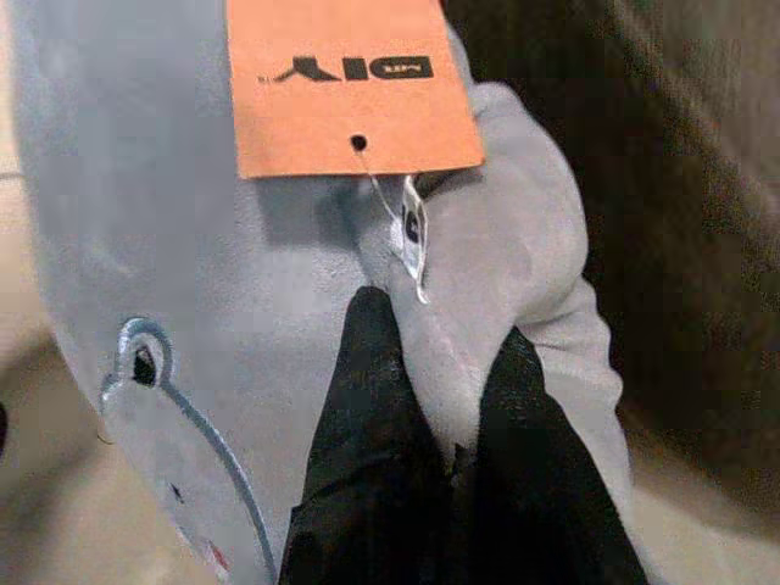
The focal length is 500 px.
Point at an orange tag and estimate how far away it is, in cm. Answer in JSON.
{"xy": [339, 78], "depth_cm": 9.3}
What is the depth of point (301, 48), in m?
0.095
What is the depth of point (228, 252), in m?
0.110
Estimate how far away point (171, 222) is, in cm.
11.6
